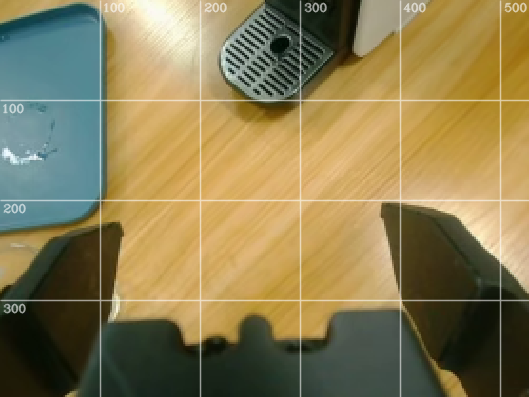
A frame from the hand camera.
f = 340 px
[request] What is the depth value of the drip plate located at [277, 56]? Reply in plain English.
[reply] Measured from the camera, the drip plate located at [277, 56] is 30.6 centimetres away.
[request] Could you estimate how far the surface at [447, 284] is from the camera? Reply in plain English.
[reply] The camera sees the surface at [447, 284] at a depth of 8.2 centimetres.
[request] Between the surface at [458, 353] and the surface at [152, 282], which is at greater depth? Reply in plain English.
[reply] Of the surface at [458, 353] and the surface at [152, 282], the one with the larger depth is the surface at [152, 282].
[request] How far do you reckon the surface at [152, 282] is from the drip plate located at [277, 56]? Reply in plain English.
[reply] As the crow flies, the surface at [152, 282] to the drip plate located at [277, 56] is 22.0 centimetres.
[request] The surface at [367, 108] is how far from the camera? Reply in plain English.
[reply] The distance between the lens and the surface at [367, 108] is 30.8 centimetres.
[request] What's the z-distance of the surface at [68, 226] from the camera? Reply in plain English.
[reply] In this image, the depth of the surface at [68, 226] is roughly 30.9 centimetres.
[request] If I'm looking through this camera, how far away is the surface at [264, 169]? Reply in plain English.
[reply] Relative to the camera, the surface at [264, 169] sits at a depth of 30.3 centimetres.
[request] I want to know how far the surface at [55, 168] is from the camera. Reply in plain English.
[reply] Relative to the camera, the surface at [55, 168] sits at a depth of 32.9 centimetres.
